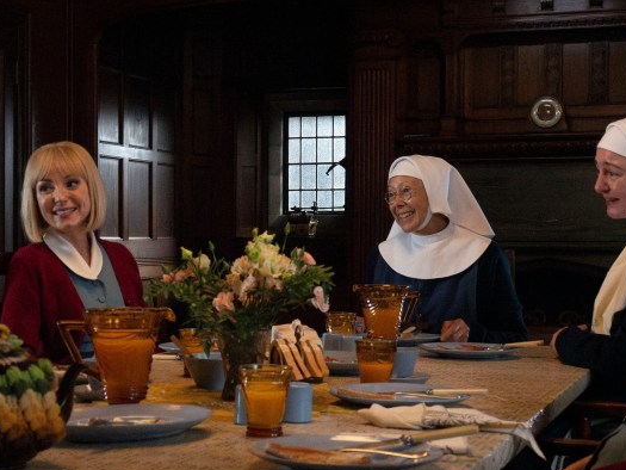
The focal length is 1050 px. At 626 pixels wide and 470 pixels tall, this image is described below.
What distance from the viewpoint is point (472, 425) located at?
1646mm

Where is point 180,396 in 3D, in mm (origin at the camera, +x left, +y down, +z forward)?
(261, 318, 2058)

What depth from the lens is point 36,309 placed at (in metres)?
3.07

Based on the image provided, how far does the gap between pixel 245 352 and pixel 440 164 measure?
2190 millimetres

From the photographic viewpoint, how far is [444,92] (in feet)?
23.7

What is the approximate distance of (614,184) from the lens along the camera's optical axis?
322 cm

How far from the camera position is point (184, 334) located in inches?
87.7

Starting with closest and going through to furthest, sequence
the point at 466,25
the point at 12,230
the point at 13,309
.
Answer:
the point at 13,309
the point at 12,230
the point at 466,25

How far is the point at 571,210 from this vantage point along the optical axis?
276 inches

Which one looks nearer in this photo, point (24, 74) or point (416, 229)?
point (416, 229)

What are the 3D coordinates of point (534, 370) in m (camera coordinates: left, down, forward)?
(-0.55, 0.34, 2.64)

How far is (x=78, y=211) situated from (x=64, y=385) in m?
1.91

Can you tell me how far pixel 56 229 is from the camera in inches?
128

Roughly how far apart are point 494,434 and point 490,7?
227 inches

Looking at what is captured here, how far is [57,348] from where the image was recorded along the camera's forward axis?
3.00 metres

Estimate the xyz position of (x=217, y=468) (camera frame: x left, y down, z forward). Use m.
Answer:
(0.13, 0.31, 1.39)

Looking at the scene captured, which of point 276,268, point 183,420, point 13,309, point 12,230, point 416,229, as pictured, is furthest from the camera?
point 12,230

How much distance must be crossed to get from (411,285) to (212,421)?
2150mm

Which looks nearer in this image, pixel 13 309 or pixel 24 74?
pixel 13 309

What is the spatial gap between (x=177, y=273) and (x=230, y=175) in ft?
19.9

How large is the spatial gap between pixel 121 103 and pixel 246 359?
4.89 m

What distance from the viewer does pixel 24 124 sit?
5.46 metres
